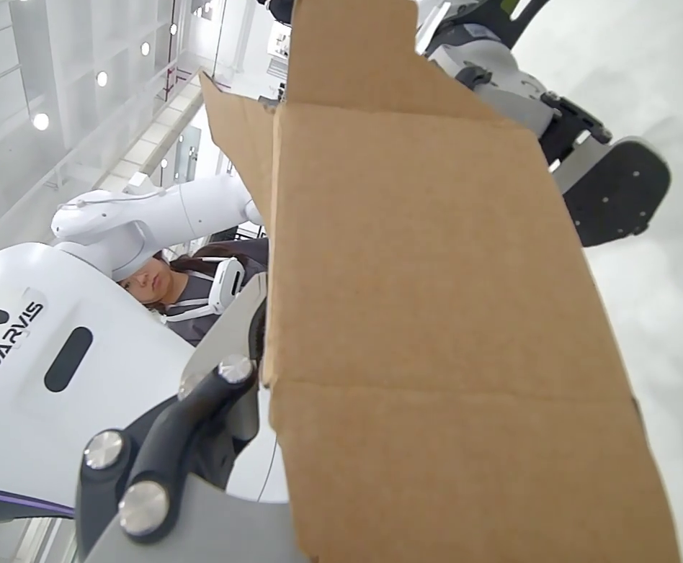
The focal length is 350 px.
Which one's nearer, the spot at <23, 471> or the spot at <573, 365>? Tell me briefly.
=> The spot at <573, 365>, I think.
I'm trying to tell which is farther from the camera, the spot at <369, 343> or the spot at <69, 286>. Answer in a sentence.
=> My answer is the spot at <69, 286>.
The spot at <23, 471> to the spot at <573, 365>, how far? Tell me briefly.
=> Estimated: 16.0 in.
